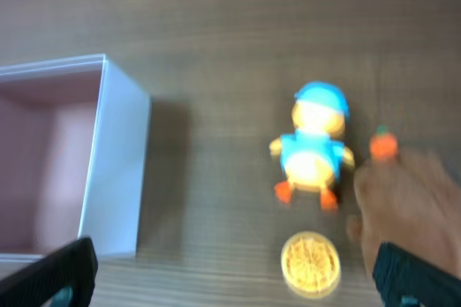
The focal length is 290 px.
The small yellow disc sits 26 centimetres from the camera.
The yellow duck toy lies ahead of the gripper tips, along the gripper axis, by 16 centimetres.
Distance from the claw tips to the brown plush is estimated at 17 centimetres.
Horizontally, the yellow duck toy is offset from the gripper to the right.
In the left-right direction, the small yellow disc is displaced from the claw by 6 centimetres right.
